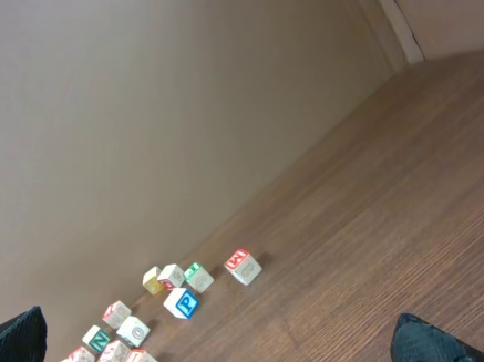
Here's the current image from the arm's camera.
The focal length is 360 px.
Quick one: lateral offset from the jaws to the blue-lettered cube at (182,302)? Answer: 53 mm left
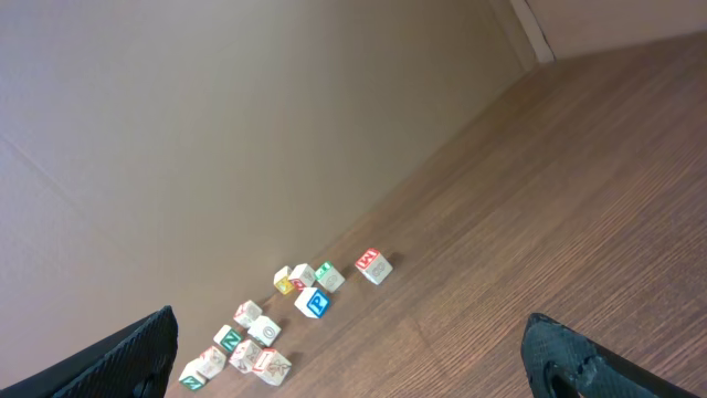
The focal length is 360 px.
Quick one: lateral offset from the jaws to the blue-lettered cube at (313,300)? Answer: 53 mm left
